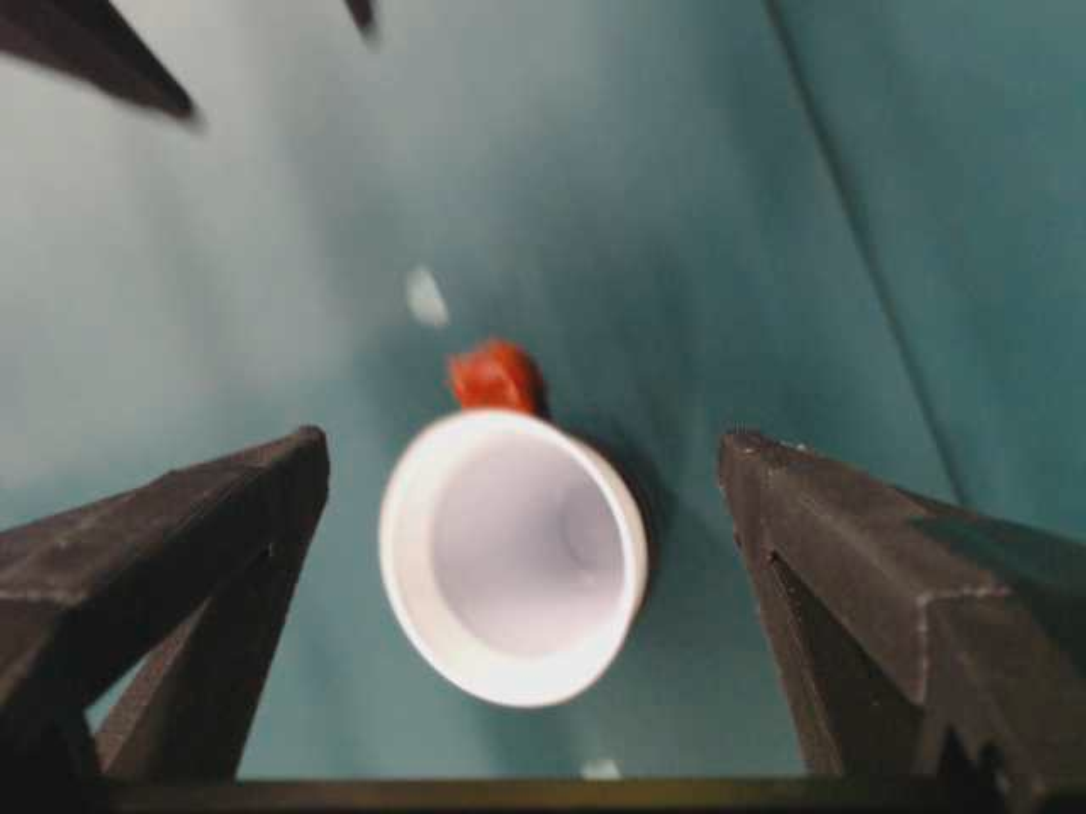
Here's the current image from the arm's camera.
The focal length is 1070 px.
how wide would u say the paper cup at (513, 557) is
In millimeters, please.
The breadth of the paper cup at (513, 557) is about 83 mm.
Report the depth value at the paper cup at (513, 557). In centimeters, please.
The distance from the camera to the paper cup at (513, 557) is 35.6 cm.
